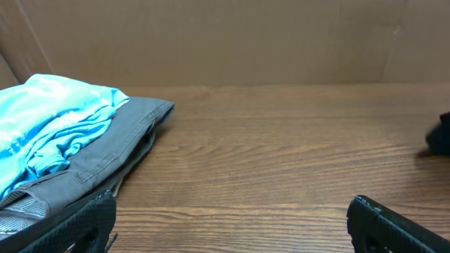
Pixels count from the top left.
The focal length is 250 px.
(1) fingertips to the light blue garment located at <52, 113>, forward component along the gripper's axis only (inches)? A rough figure will do. Digits only.
Solution: 8
(2) How far away is the grey garment located at <116, 151> from the hand's fingertips (inches)? A rough figure will do. Digits only.
Solution: 10
